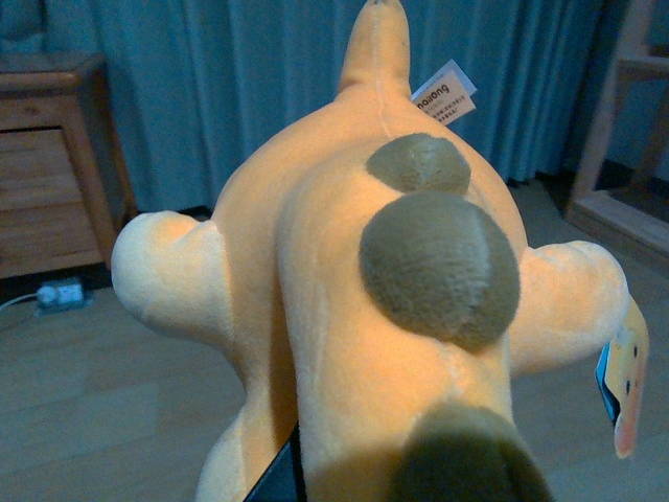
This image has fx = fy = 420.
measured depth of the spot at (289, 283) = 79 mm
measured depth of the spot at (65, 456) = 633 mm
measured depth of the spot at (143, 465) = 617 mm
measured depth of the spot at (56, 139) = 797 mm
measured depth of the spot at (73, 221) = 863 mm
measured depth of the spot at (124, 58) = 1005 mm
